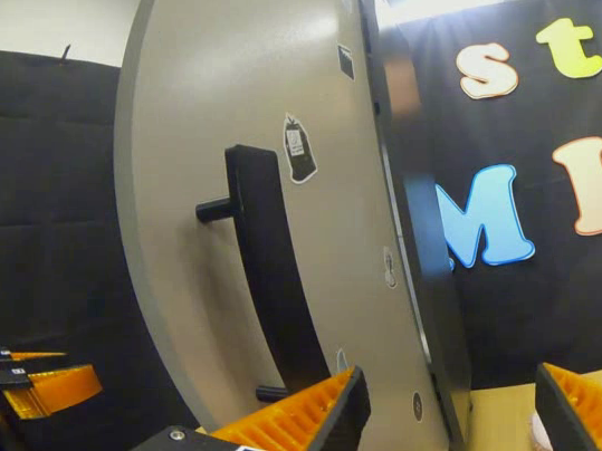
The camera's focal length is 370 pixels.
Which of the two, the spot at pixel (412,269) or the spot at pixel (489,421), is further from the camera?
spot at pixel (489,421)
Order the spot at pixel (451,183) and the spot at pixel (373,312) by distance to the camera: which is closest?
spot at pixel (373,312)
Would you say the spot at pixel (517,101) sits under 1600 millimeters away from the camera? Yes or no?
Yes.
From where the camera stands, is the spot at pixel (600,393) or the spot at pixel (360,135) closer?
spot at pixel (600,393)
